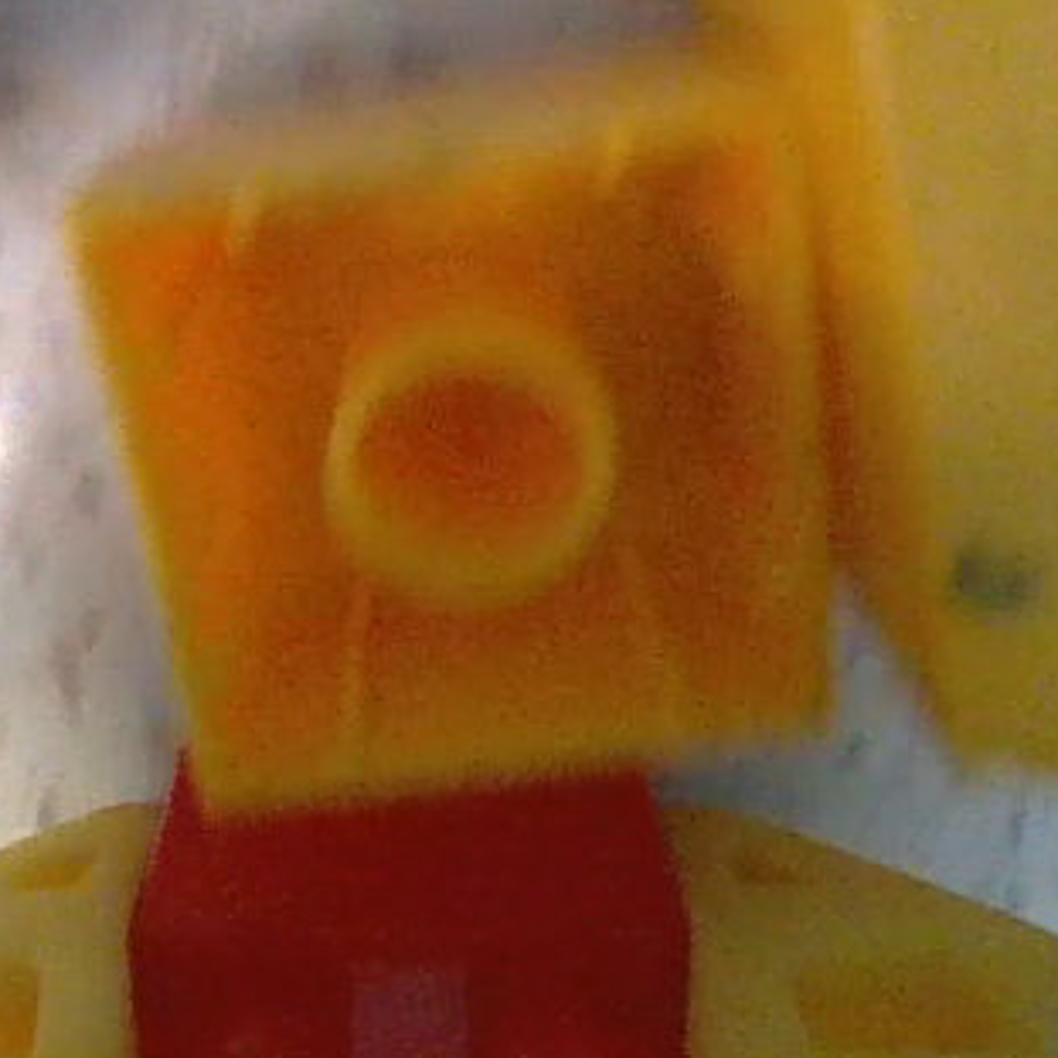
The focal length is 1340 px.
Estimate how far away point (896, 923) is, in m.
0.073
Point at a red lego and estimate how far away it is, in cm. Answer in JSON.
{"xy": [403, 995], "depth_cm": 7.1}
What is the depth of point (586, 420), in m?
0.060
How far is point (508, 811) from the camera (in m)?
0.078
